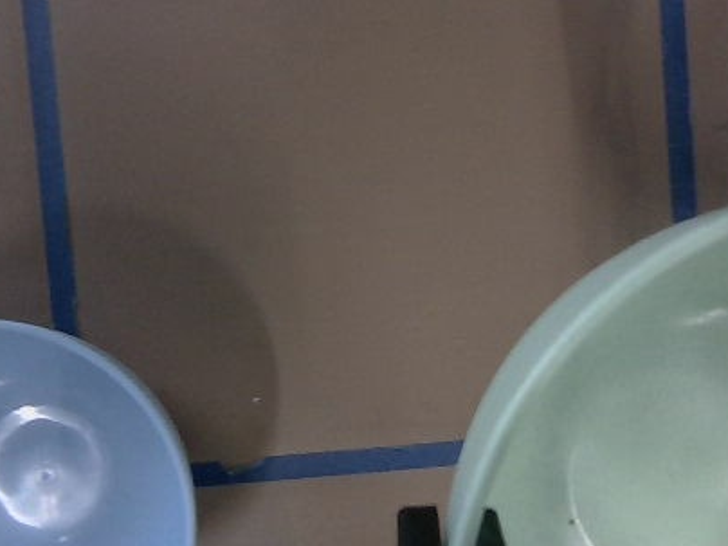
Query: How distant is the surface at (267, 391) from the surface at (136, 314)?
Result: 5.9 centimetres
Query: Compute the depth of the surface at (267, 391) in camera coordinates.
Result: 33.1 centimetres
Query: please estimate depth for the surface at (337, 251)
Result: 32.6 centimetres
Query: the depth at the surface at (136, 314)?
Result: 32.8 centimetres
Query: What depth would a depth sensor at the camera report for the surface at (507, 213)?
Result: 32.5 centimetres
